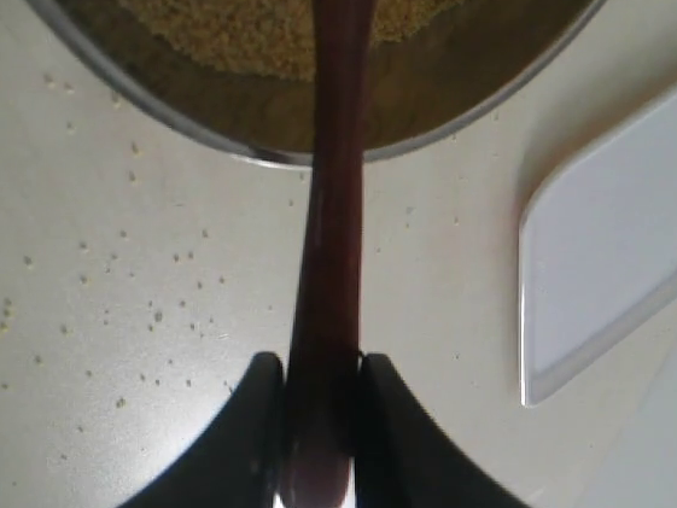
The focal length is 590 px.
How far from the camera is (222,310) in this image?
228 mm

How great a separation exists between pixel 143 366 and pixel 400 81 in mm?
147

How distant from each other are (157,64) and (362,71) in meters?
0.04

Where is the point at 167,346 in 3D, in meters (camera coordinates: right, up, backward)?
(-0.064, -0.035, -0.224)

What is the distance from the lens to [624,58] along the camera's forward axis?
272 mm

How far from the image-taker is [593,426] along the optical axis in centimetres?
66.8

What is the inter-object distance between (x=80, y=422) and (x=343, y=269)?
0.16m

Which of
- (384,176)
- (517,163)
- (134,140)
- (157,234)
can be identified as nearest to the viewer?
(134,140)

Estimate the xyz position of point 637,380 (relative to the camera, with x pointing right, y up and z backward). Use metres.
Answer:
(0.318, -0.135, -0.651)

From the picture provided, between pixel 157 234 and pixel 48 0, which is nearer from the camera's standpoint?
pixel 48 0

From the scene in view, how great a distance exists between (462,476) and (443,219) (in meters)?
0.20

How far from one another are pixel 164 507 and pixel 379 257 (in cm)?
20.1

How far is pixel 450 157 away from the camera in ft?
0.81

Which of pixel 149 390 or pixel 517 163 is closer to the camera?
pixel 149 390

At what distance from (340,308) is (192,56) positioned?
0.06 m

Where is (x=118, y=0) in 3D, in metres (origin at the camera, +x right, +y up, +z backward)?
(-0.039, 0.045, -0.104)

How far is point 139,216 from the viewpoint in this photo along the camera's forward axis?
0.594 feet

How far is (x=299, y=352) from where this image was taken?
0.11 m

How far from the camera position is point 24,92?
14.2cm

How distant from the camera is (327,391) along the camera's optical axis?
4.17 inches

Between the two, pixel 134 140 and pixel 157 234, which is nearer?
pixel 134 140

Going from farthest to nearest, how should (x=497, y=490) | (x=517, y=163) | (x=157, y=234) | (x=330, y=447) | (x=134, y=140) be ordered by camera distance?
(x=517, y=163) → (x=157, y=234) → (x=134, y=140) → (x=330, y=447) → (x=497, y=490)

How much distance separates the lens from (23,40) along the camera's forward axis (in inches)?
5.31
